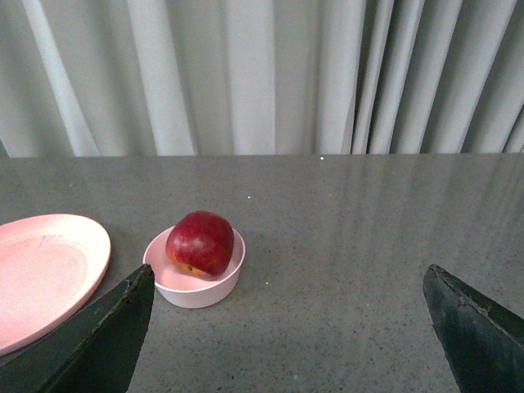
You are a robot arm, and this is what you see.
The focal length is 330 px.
how far is the bowl located at (x=177, y=294) off the gripper line vertically in the hand cam
Measure in mm. Format: JSON Count down as positive.
Answer: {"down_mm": 192}
For the next grasp on the apple located at (x=199, y=245), shift left or shift right? Format: JSON
Answer: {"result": "left"}
Advance the TCP 86 millimeters along its approach direction: would it remain short of the bowl located at (x=177, y=294)? Format: JSON
Answer: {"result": true}
